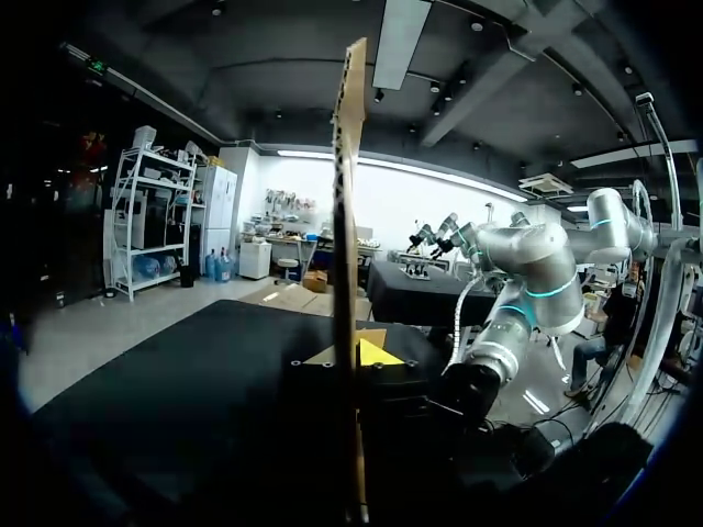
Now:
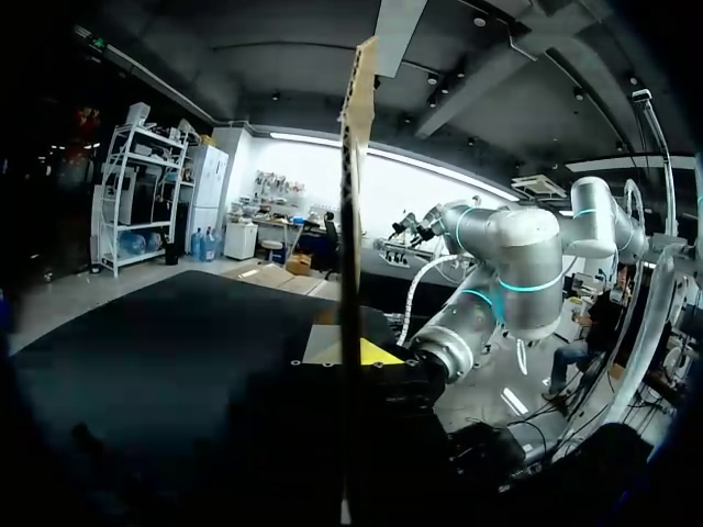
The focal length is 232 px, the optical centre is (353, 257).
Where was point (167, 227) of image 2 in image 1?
[181, 250]
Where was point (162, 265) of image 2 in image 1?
[177, 287]
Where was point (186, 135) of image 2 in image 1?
[194, 157]
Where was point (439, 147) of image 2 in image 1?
[446, 154]
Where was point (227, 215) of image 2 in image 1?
[240, 235]
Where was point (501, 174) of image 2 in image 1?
[508, 176]
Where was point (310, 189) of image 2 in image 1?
[321, 205]
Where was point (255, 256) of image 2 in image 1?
[270, 274]
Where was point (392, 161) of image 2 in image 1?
[401, 172]
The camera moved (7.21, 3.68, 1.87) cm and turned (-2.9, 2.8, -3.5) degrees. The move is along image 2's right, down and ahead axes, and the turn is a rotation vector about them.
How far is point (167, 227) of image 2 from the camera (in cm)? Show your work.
Same point in image 1: (181, 250)
Lens distortion: too large to triangulate
Estimated depth ≈ 264.5 cm
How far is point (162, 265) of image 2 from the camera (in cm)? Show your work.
Same point in image 1: (177, 287)
Lens distortion: too large to triangulate
Estimated depth ≈ 241.2 cm
